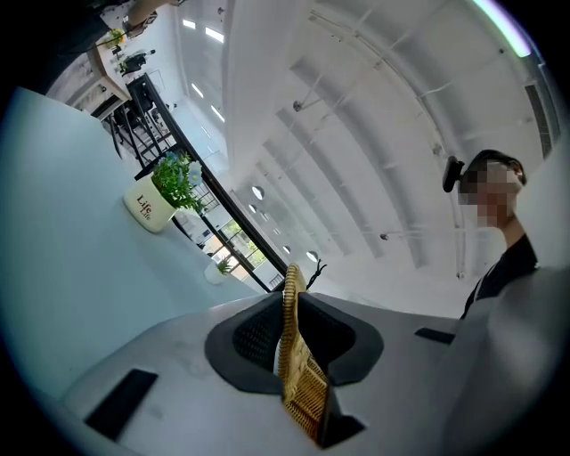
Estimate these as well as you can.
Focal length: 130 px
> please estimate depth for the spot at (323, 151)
305 cm
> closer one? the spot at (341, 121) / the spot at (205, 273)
The spot at (205, 273)
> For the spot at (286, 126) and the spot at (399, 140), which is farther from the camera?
The spot at (286, 126)
